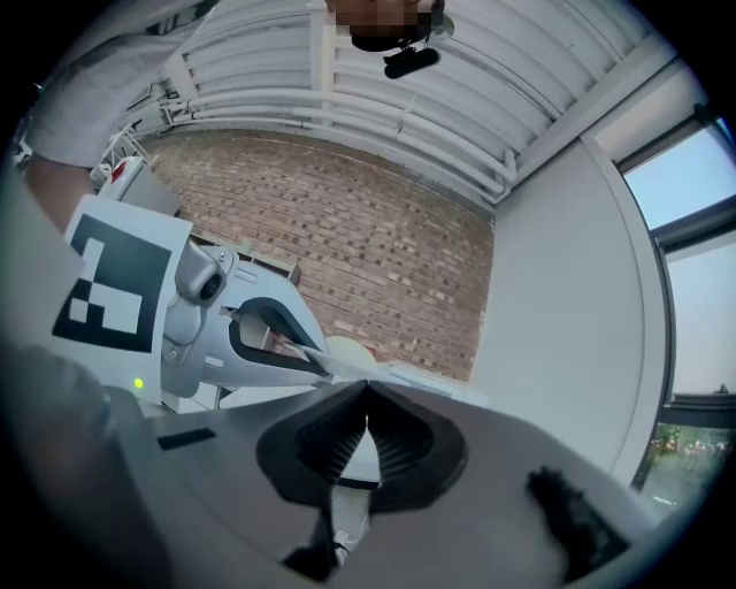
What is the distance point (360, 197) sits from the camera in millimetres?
1199

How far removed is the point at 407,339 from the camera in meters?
1.08

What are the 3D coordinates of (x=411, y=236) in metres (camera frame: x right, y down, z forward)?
(0.302, -0.418, 1.205)

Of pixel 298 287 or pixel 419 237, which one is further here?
pixel 419 237

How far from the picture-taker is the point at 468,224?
4.361ft

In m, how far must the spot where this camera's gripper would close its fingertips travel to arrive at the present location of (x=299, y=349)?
0.07

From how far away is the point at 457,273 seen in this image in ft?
4.00

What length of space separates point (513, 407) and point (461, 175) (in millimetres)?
1735

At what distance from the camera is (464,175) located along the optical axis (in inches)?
48.63

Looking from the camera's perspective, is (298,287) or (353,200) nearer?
(298,287)

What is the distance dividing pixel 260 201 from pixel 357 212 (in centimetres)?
72.9

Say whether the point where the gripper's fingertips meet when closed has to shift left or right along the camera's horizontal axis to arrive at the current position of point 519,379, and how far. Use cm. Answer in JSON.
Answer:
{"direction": "right", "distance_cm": 83.9}

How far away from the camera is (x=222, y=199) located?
103.2cm

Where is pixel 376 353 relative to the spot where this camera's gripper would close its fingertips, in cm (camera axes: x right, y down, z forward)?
(5.2, 31.2, 92.6)

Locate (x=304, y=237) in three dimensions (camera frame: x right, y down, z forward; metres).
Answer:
(-0.430, -0.375, 1.081)

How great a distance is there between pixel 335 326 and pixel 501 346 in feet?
3.54

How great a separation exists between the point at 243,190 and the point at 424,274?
1536 mm

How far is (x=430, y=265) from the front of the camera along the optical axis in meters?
1.19

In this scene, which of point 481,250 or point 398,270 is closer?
point 398,270

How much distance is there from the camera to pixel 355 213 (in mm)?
1168

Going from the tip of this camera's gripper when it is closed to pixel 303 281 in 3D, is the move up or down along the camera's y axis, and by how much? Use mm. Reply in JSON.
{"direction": "up", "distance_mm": 133}

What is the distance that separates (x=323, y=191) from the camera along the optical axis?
3.812ft

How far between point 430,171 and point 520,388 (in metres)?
1.76

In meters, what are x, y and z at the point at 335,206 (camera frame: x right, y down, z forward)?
(-0.243, -0.626, 1.153)

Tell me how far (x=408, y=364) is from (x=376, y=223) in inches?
38.38
